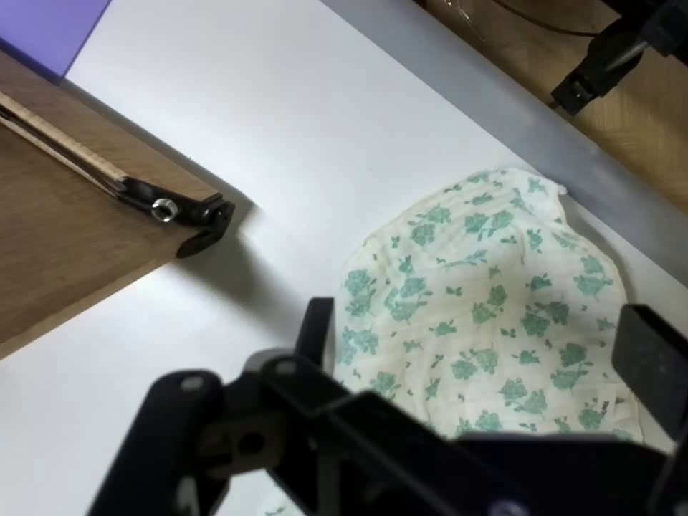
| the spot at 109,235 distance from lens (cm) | 24.8 |
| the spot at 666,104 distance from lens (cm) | 97.6 |
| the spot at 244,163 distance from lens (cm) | 30.7 |
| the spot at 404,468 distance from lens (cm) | 7.9 |
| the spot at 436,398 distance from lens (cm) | 29.3 |
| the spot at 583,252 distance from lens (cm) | 27.8 |
